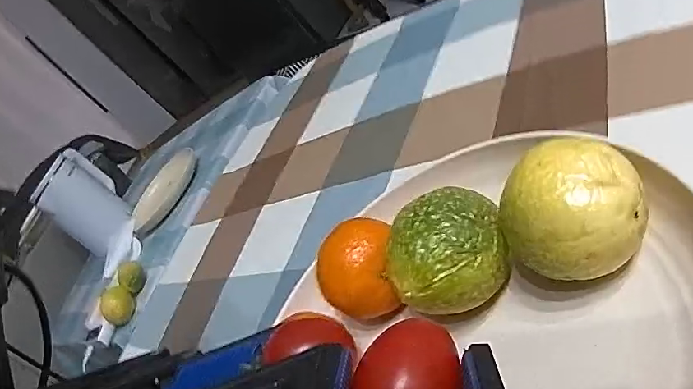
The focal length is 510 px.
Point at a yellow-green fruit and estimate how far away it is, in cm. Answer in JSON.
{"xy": [575, 213], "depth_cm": 14.4}
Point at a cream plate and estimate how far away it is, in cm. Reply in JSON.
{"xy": [638, 361], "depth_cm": 14.4}
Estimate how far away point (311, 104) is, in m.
0.454
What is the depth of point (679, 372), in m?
0.132
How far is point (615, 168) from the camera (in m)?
0.144
